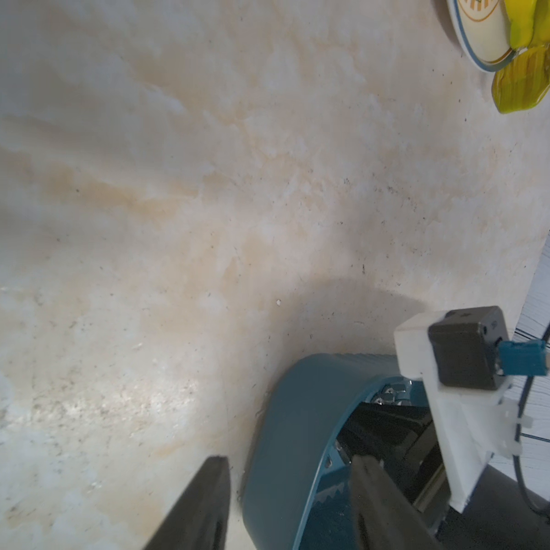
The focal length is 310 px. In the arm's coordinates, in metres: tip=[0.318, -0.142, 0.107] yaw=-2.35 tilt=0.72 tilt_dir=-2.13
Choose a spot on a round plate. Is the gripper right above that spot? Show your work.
Round plate: at (480, 21)
Spot straight below the gripper: (163, 344)
Error right in the image: about 0.278 m
Error up in the image: about 0.190 m
Image right, in the arm's axes = (cos(yaw), sin(yaw)) = (cos(-2.35), sin(-2.35)) = (-0.703, -0.711)
Image up, in the arm's axes = (-sin(yaw), cos(yaw)) = (0.711, -0.703)
Move = error right * image right + error up * image up = 0.278 * (-0.703, -0.711) + 0.190 * (0.711, -0.703) = (-0.060, -0.331) m
Goal = tip + move = (0.318, -0.142) + (-0.060, -0.331) = (0.258, -0.473) m
Length of the move = sqrt((-0.060)^2 + (-0.331)^2) = 0.336 m
Lined up (within 0.02 m)? 0.336 >= 0.02, so no
